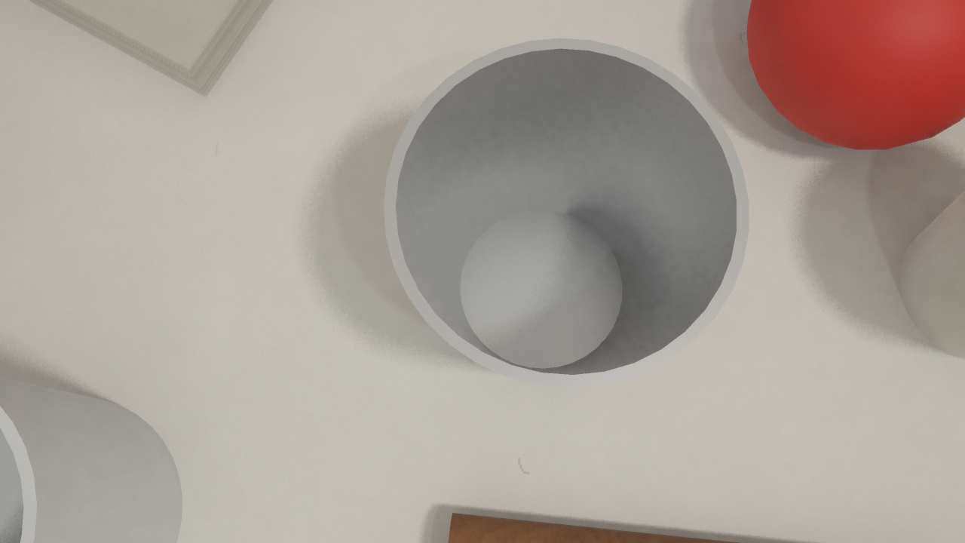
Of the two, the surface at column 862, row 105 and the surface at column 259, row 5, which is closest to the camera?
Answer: the surface at column 862, row 105
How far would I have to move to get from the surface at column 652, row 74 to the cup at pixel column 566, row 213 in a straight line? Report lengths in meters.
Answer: about 0.095 m
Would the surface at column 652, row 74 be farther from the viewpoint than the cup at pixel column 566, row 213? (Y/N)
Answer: N
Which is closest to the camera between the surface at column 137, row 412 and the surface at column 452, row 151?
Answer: the surface at column 452, row 151
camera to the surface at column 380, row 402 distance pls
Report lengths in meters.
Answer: about 0.302 m
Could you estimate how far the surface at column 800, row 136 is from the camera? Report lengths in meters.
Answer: about 0.325 m
